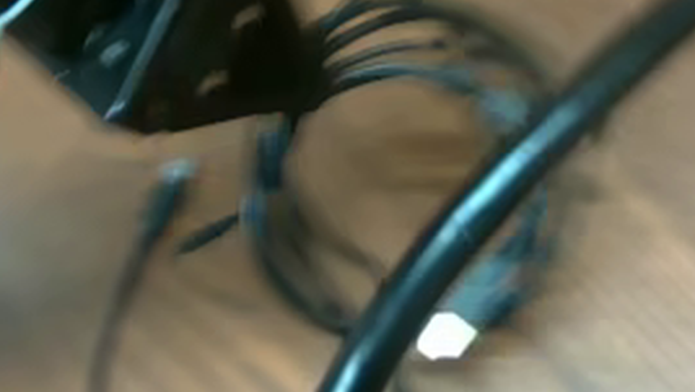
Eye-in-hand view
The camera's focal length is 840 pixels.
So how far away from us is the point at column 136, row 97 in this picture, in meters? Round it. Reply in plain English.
Relative to the camera, the point at column 136, row 97 sits at a depth of 0.20 meters.

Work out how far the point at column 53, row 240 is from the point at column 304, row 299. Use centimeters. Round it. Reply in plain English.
A string stretched from the point at column 53, row 240 to the point at column 304, row 299 would measure 16 centimeters.

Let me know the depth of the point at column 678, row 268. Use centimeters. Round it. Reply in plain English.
The point at column 678, row 268 lies at roughly 35 centimeters from the camera.

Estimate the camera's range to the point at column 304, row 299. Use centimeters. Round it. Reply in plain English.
The distance from the camera to the point at column 304, row 299 is 39 centimeters.

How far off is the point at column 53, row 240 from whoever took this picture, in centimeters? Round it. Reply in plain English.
From the lens, the point at column 53, row 240 is about 45 centimeters away.

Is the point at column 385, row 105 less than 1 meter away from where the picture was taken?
Yes

